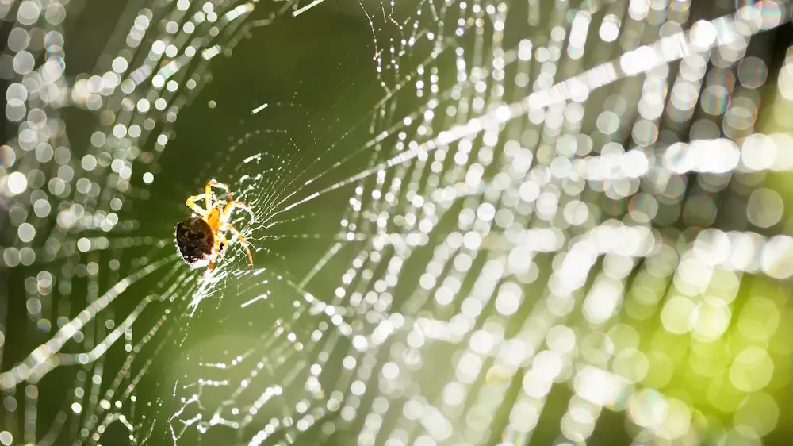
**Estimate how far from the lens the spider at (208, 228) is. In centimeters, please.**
11.4 cm

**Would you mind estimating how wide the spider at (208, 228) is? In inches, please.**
0.4 in

